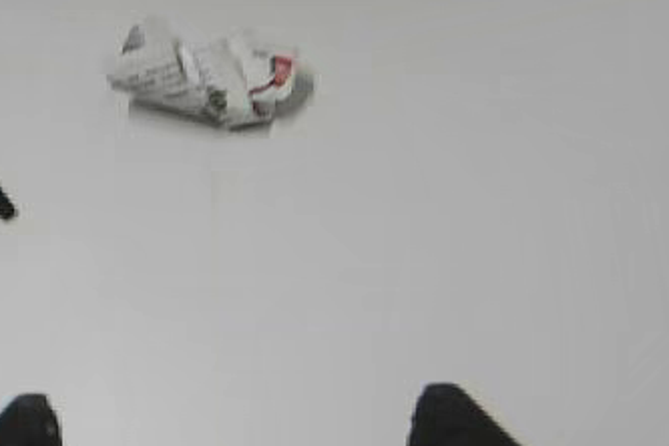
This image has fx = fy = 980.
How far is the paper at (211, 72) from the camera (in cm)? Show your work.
Real span ~ 3.6 cm
Opposite edges: (197, 122), (221, 39)
Span in pixels = sqrt((221 - 197)**2 + (122 - 39)**2) = 86 px
Distance from the camera = focal length * real span / span in pixels = 980 * 3.6 / 86 = 41.0 cm
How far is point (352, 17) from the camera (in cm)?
44.5
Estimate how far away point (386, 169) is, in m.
0.40
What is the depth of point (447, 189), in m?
0.39
